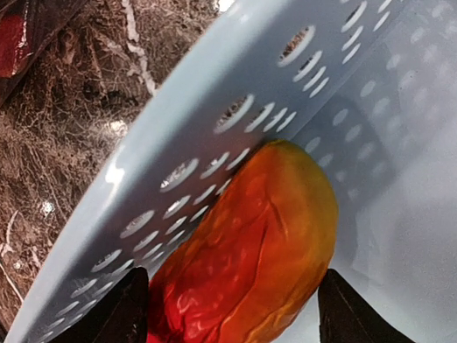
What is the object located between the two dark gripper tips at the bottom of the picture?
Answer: A red-orange pepper
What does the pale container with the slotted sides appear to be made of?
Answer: The container appears to be made of plastic.
What distance is the red-orange pepper near (258, 255) from the camera at (centimetres)?
Answer: 7.5
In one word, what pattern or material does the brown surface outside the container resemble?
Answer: Marble
What's the horizontal offset of the red-orange pepper near (258, 255) from the tool tip in this view (centimetres)? Count right as positive.
Answer: 0.7
